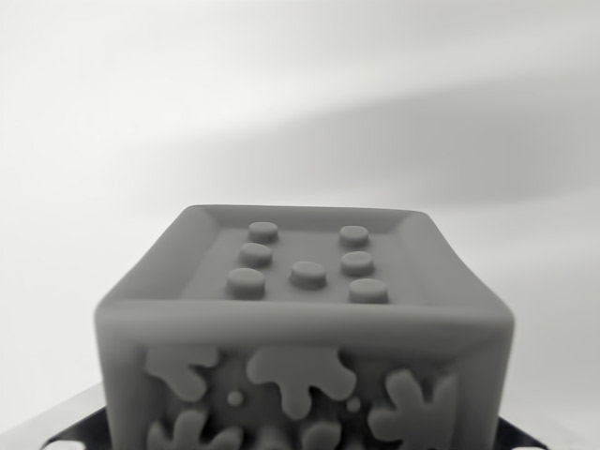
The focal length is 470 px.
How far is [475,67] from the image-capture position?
0.795 ft

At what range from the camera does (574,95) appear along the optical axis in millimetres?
246

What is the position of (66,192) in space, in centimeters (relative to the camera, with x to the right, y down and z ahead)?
(-13.3, -1.9, 26.4)

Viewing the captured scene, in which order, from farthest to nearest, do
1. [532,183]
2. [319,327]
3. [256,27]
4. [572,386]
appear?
[572,386]
[532,183]
[256,27]
[319,327]

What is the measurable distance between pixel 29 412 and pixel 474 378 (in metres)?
0.325

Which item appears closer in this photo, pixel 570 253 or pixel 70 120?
pixel 70 120

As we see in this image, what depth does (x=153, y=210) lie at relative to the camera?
26.6 centimetres

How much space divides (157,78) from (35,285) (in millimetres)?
142

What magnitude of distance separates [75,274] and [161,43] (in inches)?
5.50

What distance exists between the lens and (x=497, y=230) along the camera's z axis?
0.880 ft

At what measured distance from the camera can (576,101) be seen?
247 mm

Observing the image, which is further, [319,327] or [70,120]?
[70,120]

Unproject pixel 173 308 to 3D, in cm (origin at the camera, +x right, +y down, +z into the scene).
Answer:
(-1.9, 1.2, 6.9)

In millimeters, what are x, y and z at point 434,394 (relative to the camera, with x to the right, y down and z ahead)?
(19, 25, 72)

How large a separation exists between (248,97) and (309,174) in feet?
0.169

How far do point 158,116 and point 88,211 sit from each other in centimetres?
6.8

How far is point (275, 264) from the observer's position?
0.086m

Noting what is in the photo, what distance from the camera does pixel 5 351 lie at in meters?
0.293

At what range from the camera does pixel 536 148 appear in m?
0.254

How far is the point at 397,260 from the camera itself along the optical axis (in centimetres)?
9.0

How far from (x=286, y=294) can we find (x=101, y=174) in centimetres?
21.7

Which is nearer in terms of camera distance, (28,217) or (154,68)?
(154,68)

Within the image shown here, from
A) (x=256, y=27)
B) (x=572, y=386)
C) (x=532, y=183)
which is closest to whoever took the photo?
(x=256, y=27)
